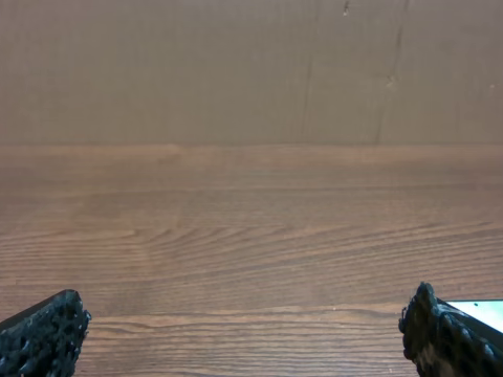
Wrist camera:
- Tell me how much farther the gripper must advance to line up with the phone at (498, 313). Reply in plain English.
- 14.7 centimetres or so.
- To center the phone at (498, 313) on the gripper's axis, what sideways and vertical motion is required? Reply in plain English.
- Go 21.7 centimetres right and 15.6 centimetres down.
